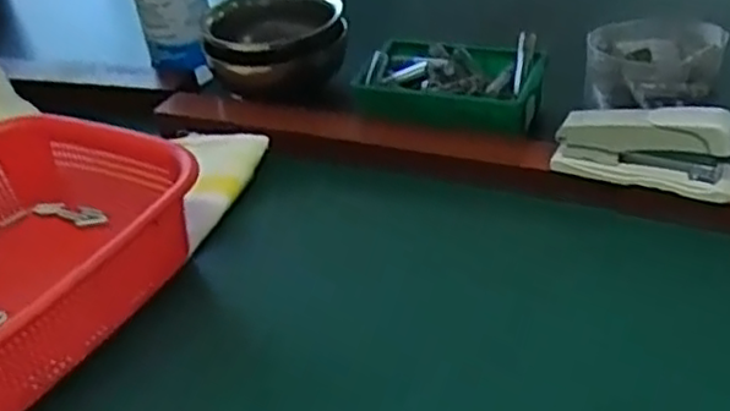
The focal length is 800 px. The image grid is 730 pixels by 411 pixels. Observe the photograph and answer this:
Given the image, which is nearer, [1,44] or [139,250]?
[139,250]

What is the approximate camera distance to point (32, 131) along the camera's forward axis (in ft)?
1.95

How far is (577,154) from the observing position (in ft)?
1.83

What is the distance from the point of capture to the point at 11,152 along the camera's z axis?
59.6 cm

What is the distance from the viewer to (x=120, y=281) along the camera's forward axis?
485 millimetres

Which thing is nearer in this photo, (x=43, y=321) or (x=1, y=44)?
(x=43, y=321)

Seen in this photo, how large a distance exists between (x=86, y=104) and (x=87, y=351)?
0.37m

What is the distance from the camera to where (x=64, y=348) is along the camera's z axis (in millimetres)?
463

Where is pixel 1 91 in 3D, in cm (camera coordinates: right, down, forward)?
(-31.4, -9.9, 70.8)

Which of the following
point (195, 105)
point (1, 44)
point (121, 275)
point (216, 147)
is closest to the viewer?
point (121, 275)

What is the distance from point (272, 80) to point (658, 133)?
1.096 feet

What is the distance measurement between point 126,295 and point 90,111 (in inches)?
13.47

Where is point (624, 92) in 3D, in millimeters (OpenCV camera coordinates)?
(194, -85, 594)

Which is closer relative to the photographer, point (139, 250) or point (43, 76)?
point (139, 250)

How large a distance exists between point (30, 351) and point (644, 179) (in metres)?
0.40

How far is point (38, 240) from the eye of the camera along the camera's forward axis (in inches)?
23.76

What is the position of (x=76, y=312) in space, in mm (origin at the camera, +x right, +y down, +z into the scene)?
(-164, 61, 459)

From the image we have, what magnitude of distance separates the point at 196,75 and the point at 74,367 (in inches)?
14.21

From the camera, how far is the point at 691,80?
581mm

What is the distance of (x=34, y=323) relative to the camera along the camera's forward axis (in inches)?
16.98

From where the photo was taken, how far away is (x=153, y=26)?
0.75 metres

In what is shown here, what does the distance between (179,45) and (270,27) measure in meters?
0.09

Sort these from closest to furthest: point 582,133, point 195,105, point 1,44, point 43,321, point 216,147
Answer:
1. point 43,321
2. point 582,133
3. point 216,147
4. point 195,105
5. point 1,44
